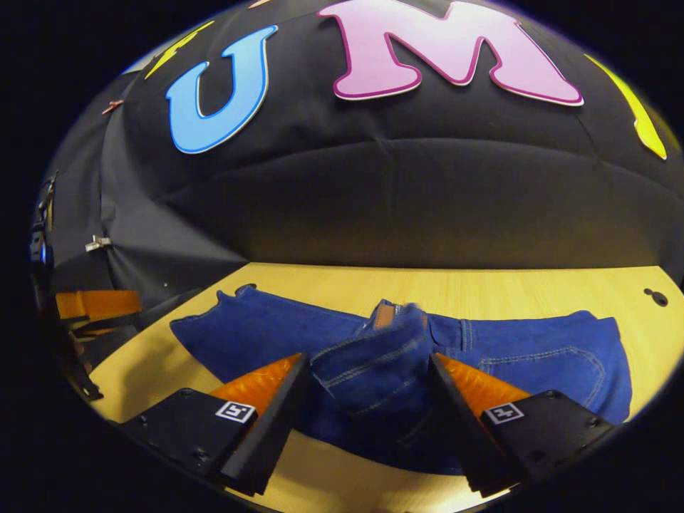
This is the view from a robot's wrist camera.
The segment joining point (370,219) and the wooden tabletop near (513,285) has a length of 25 centimetres.
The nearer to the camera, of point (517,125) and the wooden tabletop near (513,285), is point (517,125).
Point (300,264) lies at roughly 48 centimetres from the camera.
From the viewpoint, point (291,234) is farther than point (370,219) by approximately 9 centimetres.
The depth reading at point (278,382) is 10 centimetres.
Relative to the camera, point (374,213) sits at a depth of 34 centimetres.
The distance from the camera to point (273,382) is 10 centimetres.
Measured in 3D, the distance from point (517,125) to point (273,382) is 38 centimetres.
